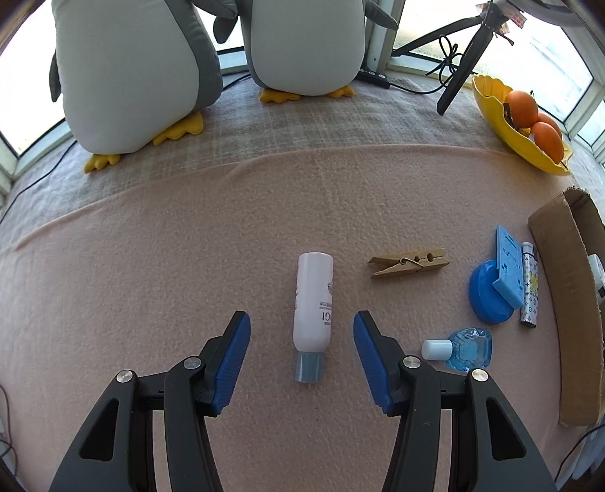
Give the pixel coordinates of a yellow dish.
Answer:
[499, 111]

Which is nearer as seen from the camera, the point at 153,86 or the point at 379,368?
the point at 379,368

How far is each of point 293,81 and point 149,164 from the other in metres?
0.160

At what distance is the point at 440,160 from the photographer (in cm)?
19.7

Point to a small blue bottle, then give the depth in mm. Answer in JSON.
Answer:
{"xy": [464, 349], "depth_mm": 117}

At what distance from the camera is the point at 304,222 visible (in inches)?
6.35

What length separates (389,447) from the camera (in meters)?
0.103

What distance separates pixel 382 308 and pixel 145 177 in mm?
218

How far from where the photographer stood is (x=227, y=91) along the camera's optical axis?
0.232m

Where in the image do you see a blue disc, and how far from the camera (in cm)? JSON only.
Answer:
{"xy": [483, 303], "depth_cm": 13.0}

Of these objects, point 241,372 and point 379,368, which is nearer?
point 379,368

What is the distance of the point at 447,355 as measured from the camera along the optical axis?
0.117 m

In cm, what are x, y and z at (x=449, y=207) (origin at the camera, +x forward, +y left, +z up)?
(17.5, -12.3, 3.3)

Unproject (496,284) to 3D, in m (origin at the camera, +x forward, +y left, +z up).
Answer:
(0.129, -0.138, -0.026)

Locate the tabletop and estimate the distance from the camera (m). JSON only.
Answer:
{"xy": [150, 267], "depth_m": 0.143}

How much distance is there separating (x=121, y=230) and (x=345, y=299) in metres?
0.178

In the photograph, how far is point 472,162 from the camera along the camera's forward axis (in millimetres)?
202

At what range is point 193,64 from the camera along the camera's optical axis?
15.0cm

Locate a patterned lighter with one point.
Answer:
[529,285]

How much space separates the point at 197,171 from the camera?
0.177m

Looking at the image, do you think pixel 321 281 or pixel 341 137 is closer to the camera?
pixel 321 281

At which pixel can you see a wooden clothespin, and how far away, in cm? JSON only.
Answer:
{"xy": [410, 262], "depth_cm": 14.1}

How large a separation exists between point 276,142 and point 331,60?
10.2cm
